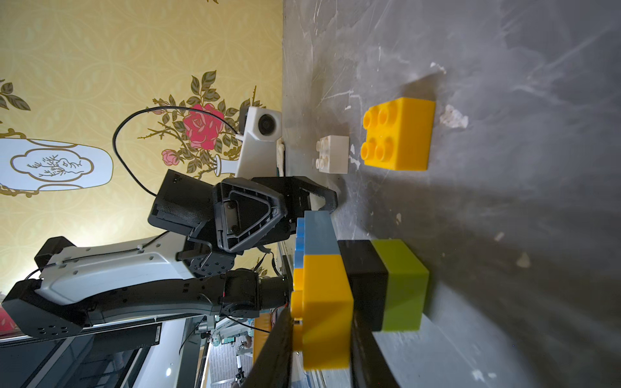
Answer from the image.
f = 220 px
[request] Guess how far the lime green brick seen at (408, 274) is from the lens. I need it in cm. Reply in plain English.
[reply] Along the camera's viewing axis, the lime green brick seen at (408, 274) is 10 centimetres out.
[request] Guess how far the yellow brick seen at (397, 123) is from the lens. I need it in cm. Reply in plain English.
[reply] Along the camera's viewing axis, the yellow brick seen at (397, 123) is 10 centimetres out.
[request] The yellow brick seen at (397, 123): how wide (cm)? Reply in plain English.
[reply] Width-wise, the yellow brick seen at (397, 123) comes in at 3 centimetres.
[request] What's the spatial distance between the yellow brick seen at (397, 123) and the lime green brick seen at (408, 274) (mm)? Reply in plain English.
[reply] The actual distance between the yellow brick seen at (397, 123) and the lime green brick seen at (408, 274) is close to 65 millimetres.
